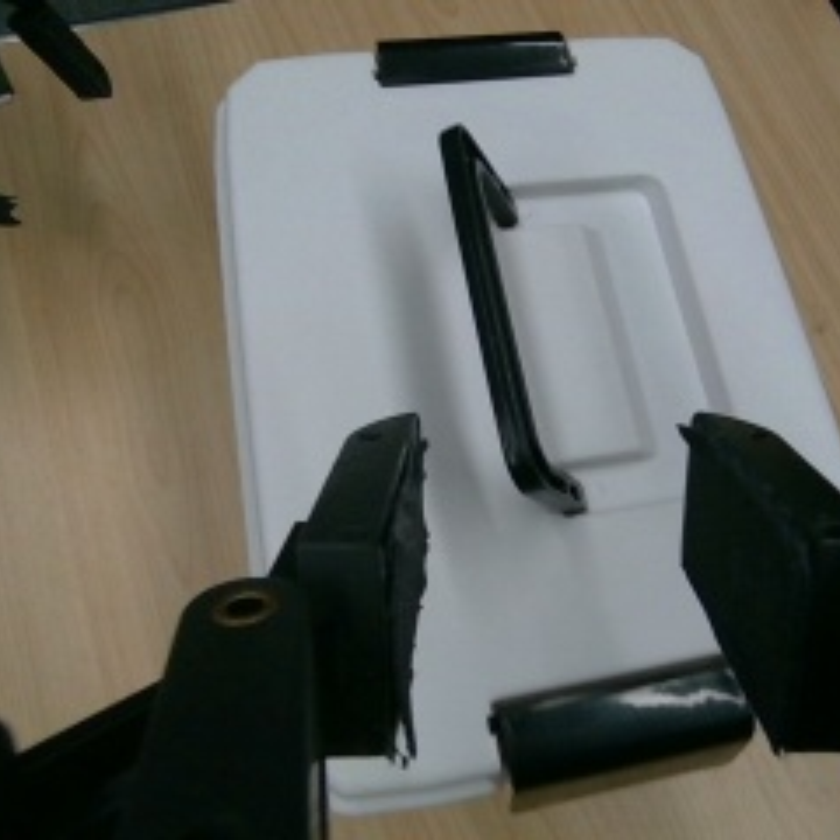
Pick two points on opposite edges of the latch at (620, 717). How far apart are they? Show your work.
Physical span ≈ 2.3 cm
Opposite edges: (611, 676), (631, 768)
Apparent span = sqrt((631 - 611)^2 + (768 - 676)^2) = 94 px
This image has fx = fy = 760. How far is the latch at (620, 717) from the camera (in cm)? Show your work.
Distance from the camera = focal length * physical span / apparent span = 760 * 2.3 / 94 = 18.6 cm
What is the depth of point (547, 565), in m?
0.21
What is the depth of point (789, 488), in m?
0.08
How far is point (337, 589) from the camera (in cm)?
7.2
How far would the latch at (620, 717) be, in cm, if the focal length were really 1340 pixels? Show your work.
Distance from the camera = focal length * physical span / apparent span = 1340 * 2.3 / 94 = 32.8 cm
